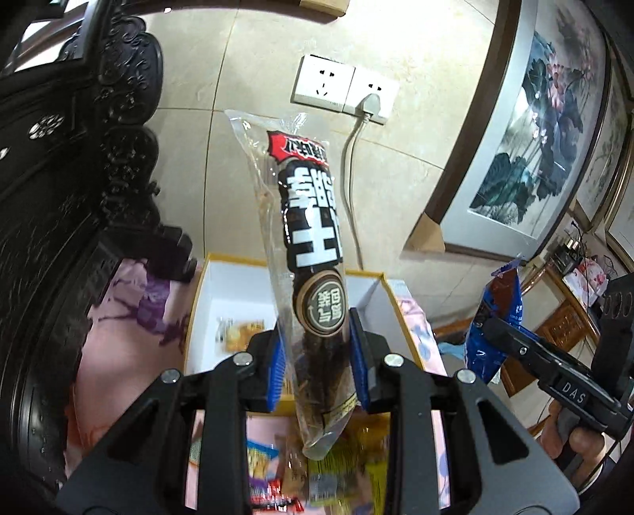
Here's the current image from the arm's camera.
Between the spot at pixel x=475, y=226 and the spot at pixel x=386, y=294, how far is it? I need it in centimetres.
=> Just about 33.8 cm.
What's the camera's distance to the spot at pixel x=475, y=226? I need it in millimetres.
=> Close to 534 mm.
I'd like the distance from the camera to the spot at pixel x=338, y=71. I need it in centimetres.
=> Looks like 31.4 cm.
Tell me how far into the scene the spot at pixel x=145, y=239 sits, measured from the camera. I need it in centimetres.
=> Roughly 36.4 cm.
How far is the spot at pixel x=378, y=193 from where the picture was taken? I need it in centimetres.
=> About 48.0 cm.
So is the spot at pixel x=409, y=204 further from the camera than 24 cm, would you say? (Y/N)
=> Y
